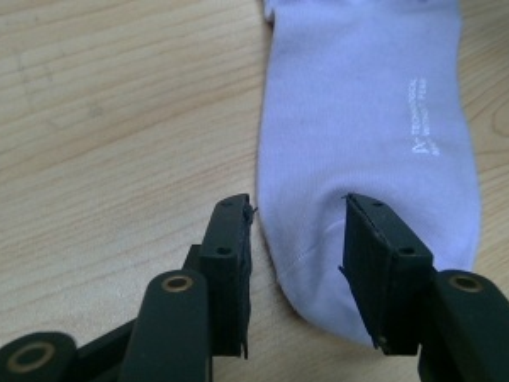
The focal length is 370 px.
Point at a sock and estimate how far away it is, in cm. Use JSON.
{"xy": [365, 134], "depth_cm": 14.0}
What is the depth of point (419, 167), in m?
0.13
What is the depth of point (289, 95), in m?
0.15
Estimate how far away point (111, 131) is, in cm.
13.5
